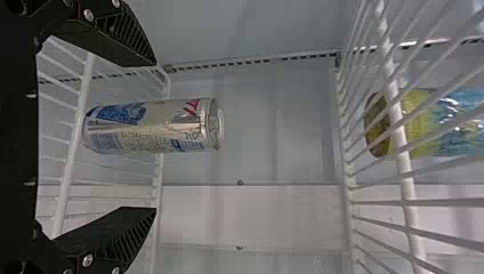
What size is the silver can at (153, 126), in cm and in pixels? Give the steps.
Actual span: about 13.8 cm
Opposite edges: (82, 130), (221, 124)
Span in the image = sqrt((221 - 82)^2 + (130 - 124)^2) = 139 px
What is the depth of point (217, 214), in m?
0.36
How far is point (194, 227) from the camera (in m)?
0.36
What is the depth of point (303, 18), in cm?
29.9
